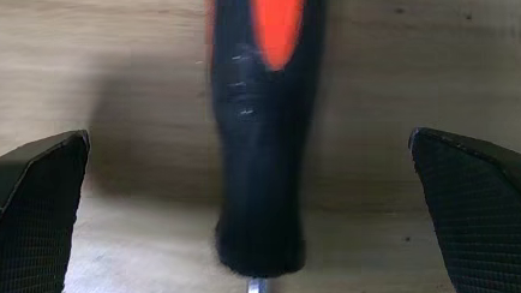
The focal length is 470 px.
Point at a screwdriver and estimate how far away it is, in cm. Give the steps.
Pixel: (268, 17)
Edge pixels: (214, 111), (309, 118)
Size in pixels = √((309 − 214)² + (118 − 111)²) = 95 px
Actual size ≈ 2.0 cm
Depth = focal length × actual size / size in pixels = 470 × 2.0 / 95 = 9.9 cm
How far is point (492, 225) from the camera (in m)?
0.074
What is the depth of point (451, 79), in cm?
11.2
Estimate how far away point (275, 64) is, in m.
0.095
